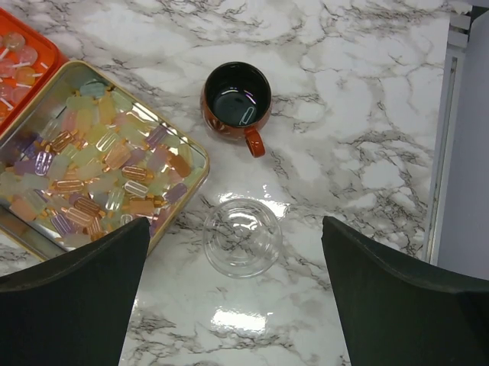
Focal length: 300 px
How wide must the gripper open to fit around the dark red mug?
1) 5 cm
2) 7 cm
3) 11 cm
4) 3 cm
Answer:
2
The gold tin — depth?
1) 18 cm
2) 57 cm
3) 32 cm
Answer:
3
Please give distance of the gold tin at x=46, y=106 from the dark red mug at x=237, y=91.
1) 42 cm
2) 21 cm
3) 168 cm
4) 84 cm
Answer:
2
